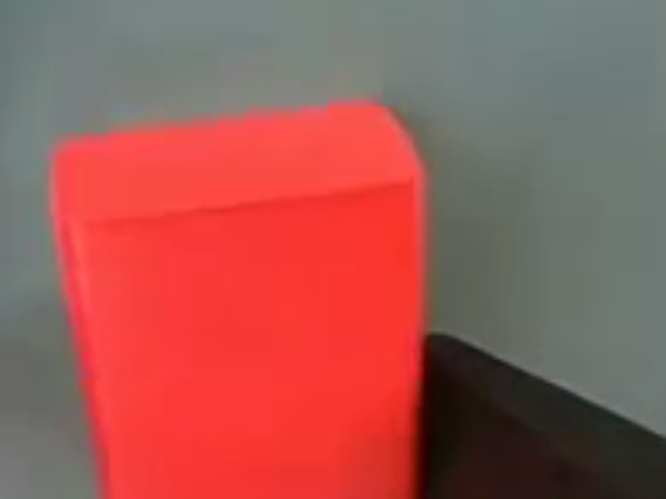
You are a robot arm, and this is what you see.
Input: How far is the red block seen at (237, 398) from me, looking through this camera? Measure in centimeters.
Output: Roughly 9 cm.
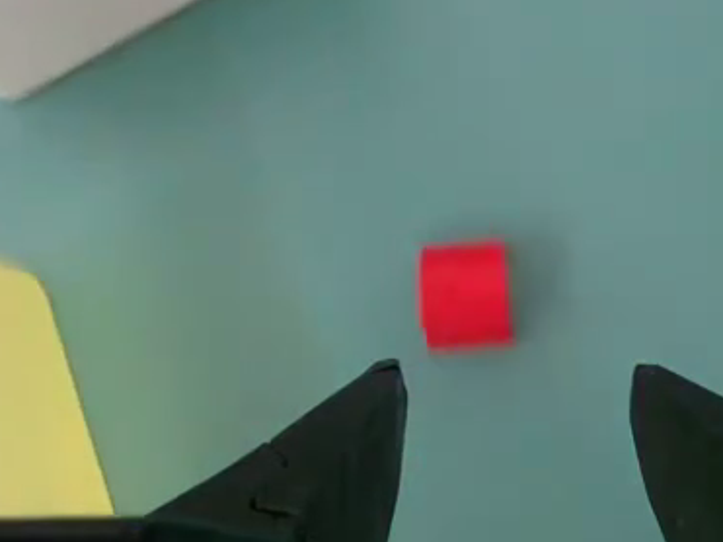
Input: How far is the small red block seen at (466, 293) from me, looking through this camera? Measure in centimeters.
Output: Roughly 20 cm.
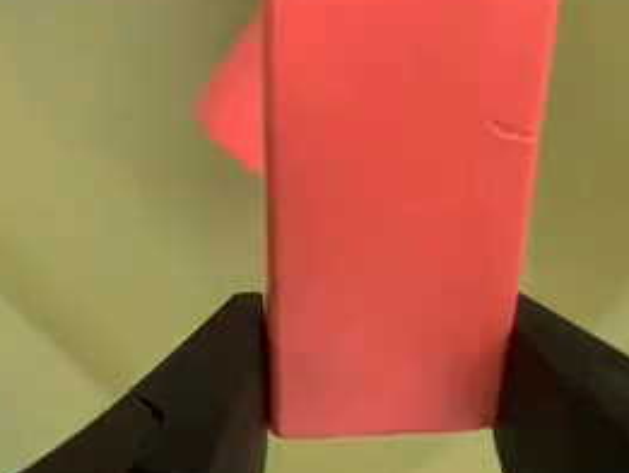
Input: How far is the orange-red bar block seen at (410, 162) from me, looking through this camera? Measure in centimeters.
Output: Roughly 8 cm.
